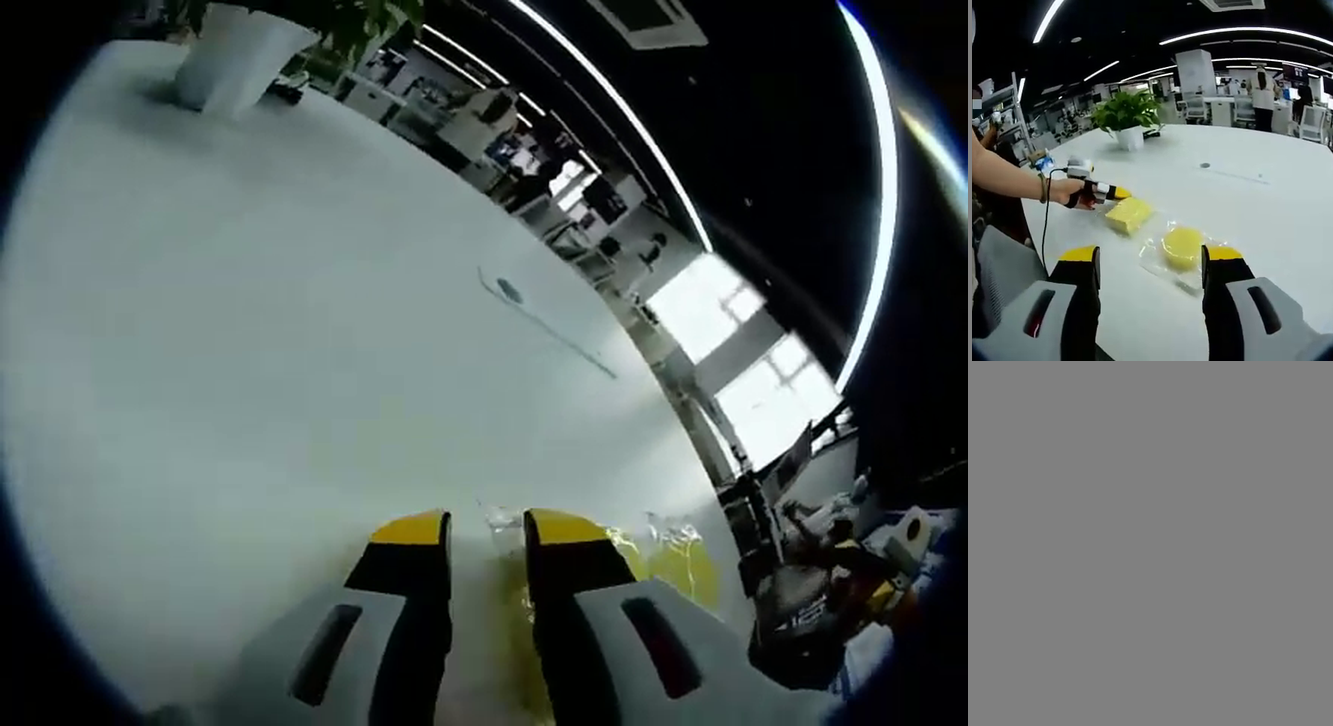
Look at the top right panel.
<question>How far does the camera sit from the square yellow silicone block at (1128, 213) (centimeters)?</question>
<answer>about 36.4 cm</answer>
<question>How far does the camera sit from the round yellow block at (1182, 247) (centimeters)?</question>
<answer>about 26.0 cm</answer>
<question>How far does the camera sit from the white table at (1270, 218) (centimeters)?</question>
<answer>about 29.4 cm</answer>
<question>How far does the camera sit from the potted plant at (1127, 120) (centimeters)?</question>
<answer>about 75.5 cm</answer>
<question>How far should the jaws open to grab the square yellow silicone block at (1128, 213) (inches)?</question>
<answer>about 3.8 in</answer>
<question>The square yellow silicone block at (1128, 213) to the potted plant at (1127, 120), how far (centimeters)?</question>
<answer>about 54.3 cm</answer>
